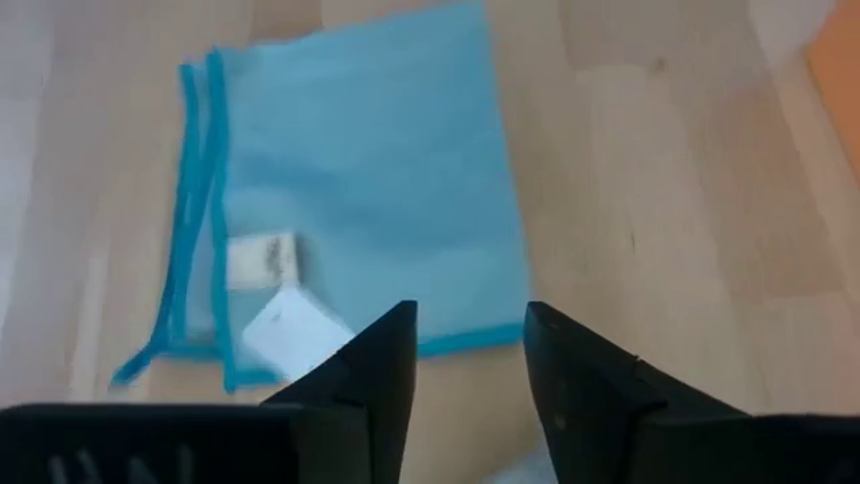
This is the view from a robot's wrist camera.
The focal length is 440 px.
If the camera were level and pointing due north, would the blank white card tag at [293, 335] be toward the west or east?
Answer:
west
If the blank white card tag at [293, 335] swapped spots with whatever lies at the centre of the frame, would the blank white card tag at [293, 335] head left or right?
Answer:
right
